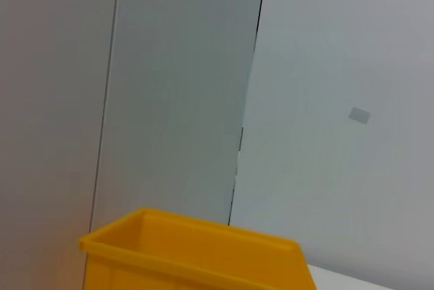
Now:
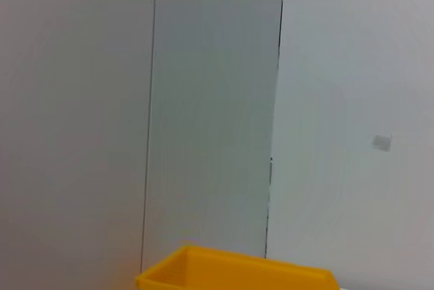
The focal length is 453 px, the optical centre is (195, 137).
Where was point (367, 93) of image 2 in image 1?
[348, 61]
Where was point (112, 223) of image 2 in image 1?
[57, 176]
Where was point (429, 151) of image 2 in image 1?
[408, 127]
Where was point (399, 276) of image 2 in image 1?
[364, 255]
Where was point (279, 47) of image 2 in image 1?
[260, 6]
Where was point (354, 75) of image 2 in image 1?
[337, 42]
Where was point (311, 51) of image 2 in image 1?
[294, 13]
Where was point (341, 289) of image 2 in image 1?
[307, 263]
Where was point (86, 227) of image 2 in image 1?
[24, 177]
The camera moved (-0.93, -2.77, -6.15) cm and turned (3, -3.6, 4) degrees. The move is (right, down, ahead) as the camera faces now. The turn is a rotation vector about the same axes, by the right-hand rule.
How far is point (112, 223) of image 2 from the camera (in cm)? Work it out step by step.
Match in image 1: (57, 176)
Lens distortion: small
Without the rotation = (57, 176) rotated by (-3, 3.6, -4) degrees = (91, 208)
Parallax in x = 91 - 112 = -21 px
Pixels from centre = 91 - 195 = -104 px
Depth = (focal length * move right - pixels from centre * move ahead) / parallax = (453 * (-0.93) - (-104) * (-6.15)) / (-21) = (-421.29 - 639.6) / (-21) = -1060.89 / (-21) = 50.5 cm
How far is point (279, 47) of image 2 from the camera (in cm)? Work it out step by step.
Match in image 1: (260, 6)
Lens distortion: small
Without the rotation = (260, 6) rotated by (-3, 3.6, -4) degrees = (280, 25)
Parallax in y = 25 - 47 = -22 px
Pixels from centre = 25 - 137 = -112 px
Depth = (focal length * move down - pixels from centre * move ahead) / parallax = (453 * (-2.77) - (-112) * (-6.15)) / (-22) = (-1254.81 - 688.8) / (-22) = -1943.61 / (-22) = 88.3 cm
